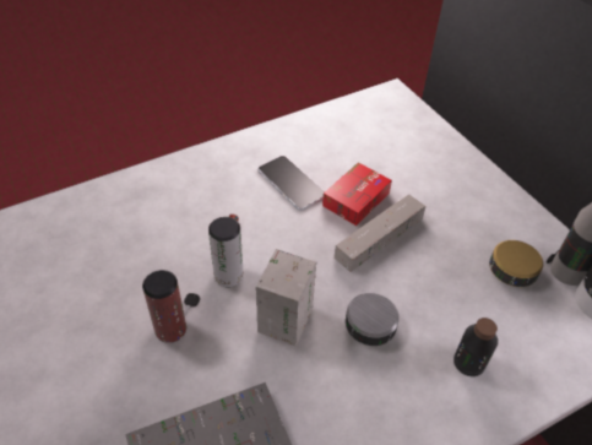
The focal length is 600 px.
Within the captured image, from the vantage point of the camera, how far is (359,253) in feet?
3.463

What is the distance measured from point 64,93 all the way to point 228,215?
5.982 feet

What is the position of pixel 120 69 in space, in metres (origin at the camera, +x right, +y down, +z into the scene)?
(-0.829, -0.725, 2.765)

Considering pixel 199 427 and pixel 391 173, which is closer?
pixel 199 427

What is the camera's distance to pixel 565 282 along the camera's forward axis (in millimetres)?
1068

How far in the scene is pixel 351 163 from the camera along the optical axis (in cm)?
126.4

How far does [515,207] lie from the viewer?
1.191 m

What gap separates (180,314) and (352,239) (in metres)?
0.336

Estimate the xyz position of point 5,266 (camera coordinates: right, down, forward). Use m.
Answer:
(-0.527, 0.080, 1.059)

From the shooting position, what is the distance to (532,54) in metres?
1.214

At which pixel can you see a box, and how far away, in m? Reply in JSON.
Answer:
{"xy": [379, 232], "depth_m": 1.089}

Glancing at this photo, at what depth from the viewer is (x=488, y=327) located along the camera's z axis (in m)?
0.882

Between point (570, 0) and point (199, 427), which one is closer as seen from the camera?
point (199, 427)

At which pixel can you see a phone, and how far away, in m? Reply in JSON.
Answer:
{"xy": [292, 183], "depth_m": 1.209}

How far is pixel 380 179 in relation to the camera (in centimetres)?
117.9

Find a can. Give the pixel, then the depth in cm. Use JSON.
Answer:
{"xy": [516, 262], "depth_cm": 105.4}

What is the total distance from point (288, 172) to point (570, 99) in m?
0.564

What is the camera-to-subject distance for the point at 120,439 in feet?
2.825

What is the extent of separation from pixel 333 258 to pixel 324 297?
8.8 centimetres
